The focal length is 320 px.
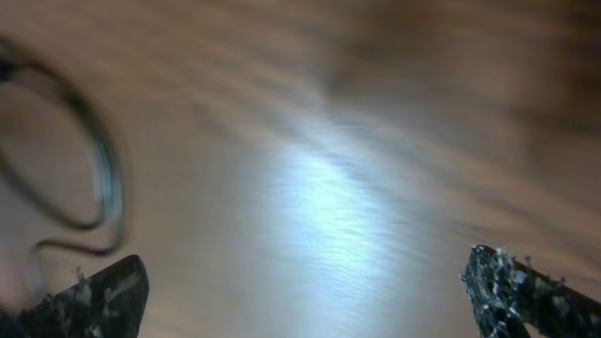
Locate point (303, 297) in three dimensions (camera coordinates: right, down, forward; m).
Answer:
(0.002, 0.080, 0.199)

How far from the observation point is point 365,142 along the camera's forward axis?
14.3 cm

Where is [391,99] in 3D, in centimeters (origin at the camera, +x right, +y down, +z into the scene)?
(3.7, -2.8, 13.1)

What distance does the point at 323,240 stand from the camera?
0.572ft

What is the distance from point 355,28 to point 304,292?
15.1 cm

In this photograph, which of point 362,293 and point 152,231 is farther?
point 152,231

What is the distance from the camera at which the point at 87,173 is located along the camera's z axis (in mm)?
241

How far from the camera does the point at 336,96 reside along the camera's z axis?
0.458ft

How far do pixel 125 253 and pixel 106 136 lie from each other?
107mm

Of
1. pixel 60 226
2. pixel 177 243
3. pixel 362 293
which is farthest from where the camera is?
pixel 60 226

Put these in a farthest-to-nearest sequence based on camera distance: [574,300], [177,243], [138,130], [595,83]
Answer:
[177,243], [138,130], [595,83], [574,300]

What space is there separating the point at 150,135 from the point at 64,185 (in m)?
0.127

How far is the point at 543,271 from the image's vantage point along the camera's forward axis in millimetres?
134

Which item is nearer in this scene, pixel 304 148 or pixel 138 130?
pixel 304 148

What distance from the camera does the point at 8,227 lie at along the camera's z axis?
343 millimetres

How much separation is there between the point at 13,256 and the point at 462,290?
1.550ft

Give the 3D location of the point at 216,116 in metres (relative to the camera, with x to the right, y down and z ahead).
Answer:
(-0.044, -0.028, 0.170)

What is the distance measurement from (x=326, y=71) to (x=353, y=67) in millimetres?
12

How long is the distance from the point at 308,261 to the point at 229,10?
13.7cm

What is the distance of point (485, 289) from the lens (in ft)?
0.279

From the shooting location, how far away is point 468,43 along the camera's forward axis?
0.113 metres

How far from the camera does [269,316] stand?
22.0cm

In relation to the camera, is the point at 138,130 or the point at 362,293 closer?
the point at 362,293
